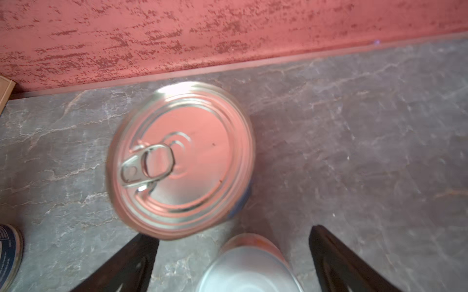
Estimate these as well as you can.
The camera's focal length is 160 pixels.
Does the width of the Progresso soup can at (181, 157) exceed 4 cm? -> Yes.
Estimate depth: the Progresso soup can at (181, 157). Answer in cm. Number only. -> 9.3
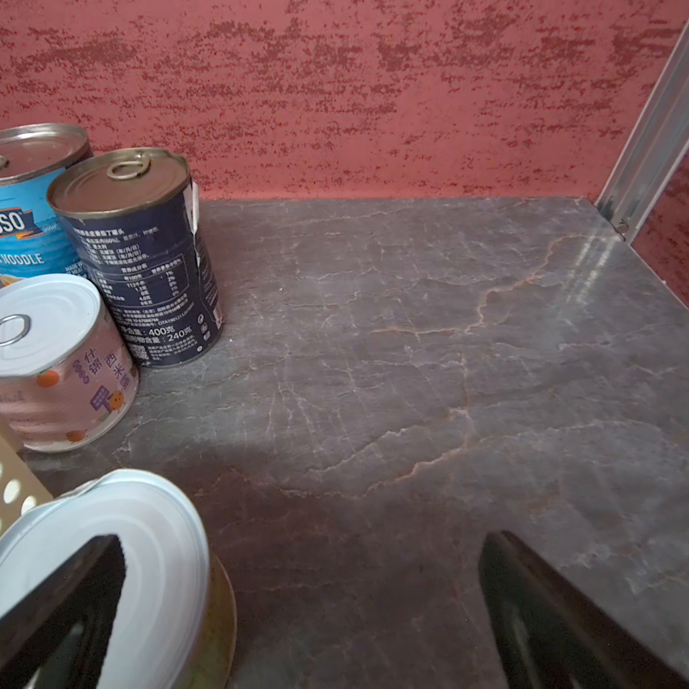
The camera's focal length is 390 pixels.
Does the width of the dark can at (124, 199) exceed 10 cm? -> No.
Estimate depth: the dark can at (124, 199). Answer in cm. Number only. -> 19.4
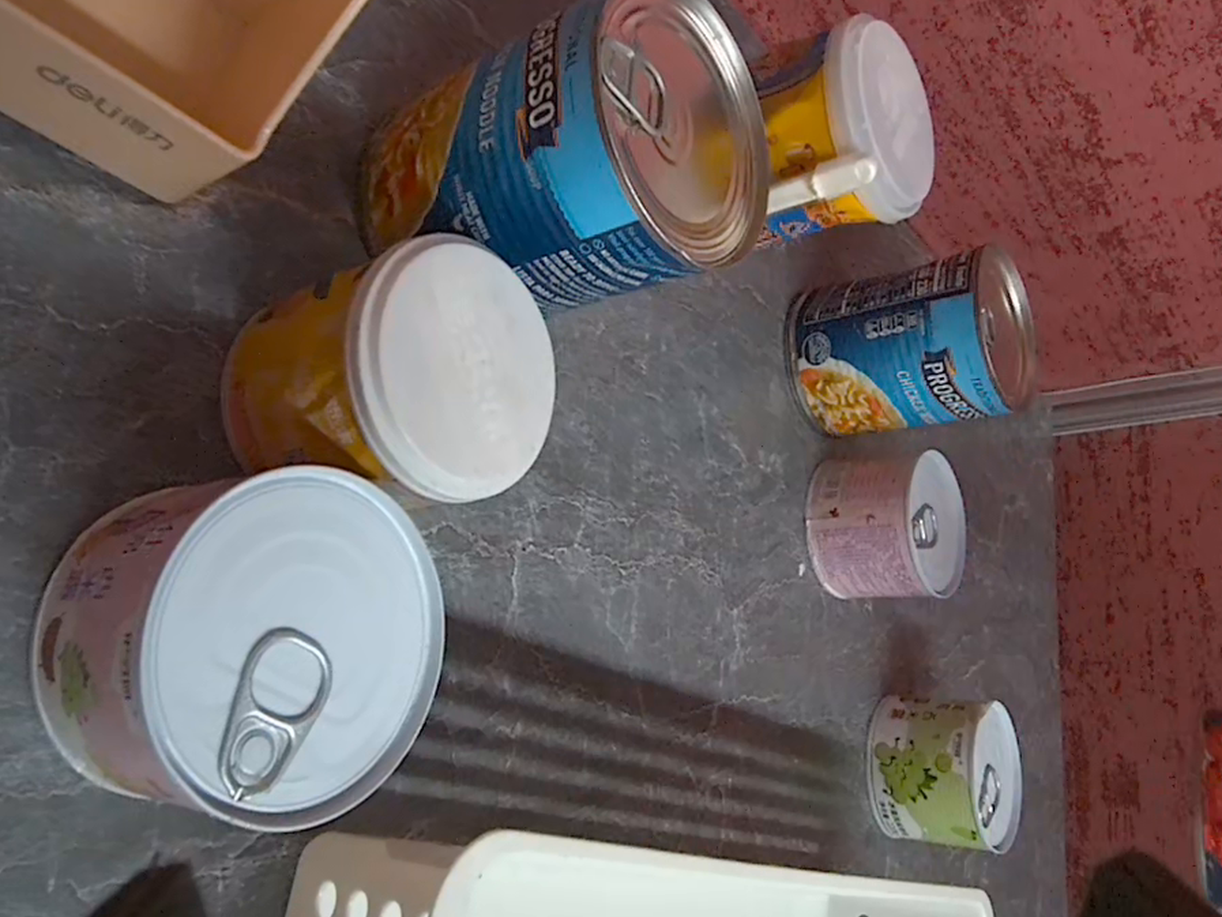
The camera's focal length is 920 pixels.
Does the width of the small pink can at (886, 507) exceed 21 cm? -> No.
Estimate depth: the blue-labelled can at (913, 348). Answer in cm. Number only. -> 47.8
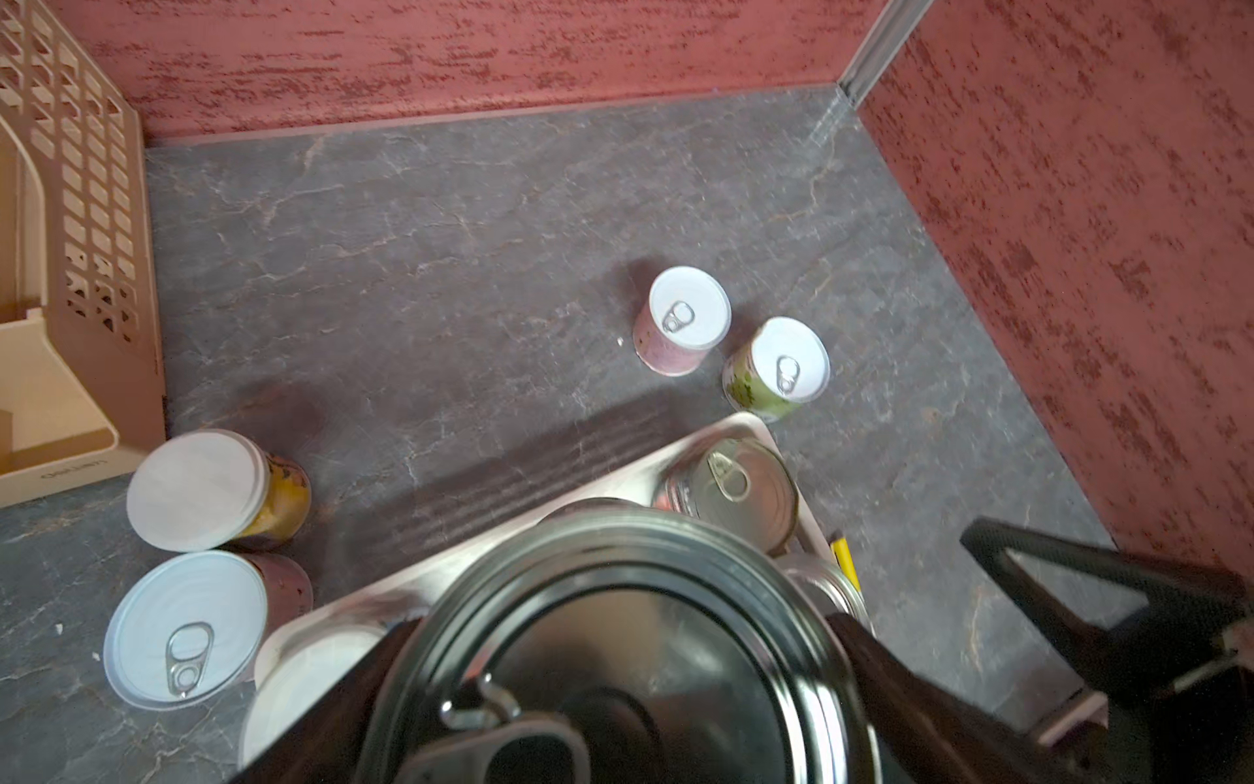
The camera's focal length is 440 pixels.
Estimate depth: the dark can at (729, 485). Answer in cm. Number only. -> 28.9
